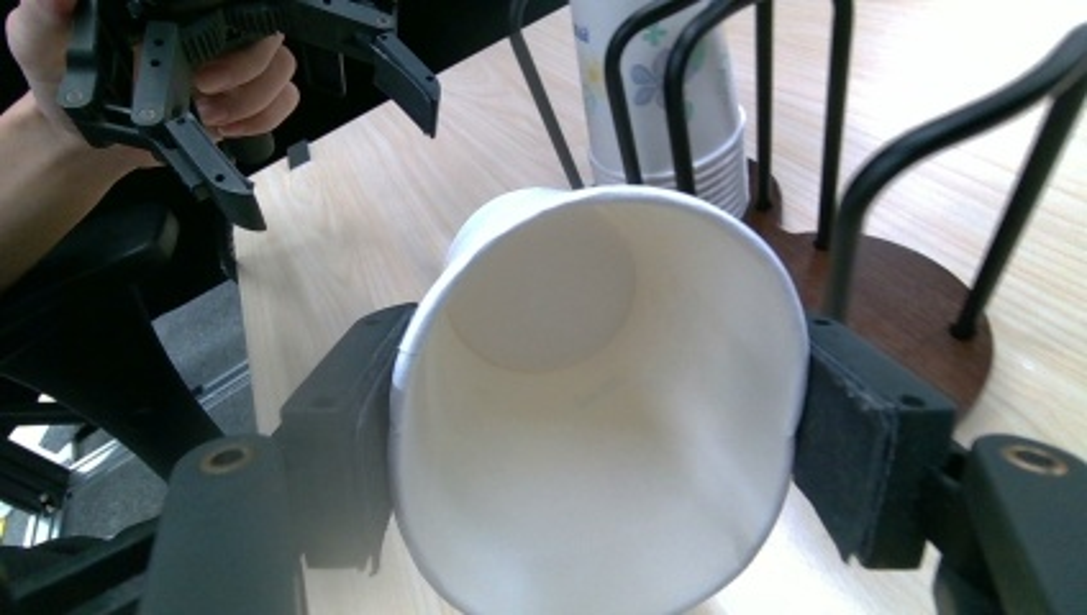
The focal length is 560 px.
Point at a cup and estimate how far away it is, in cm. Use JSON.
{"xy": [601, 367], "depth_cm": 14.1}
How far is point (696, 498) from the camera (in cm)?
9.5
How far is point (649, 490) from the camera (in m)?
0.100
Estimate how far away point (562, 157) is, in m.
0.282
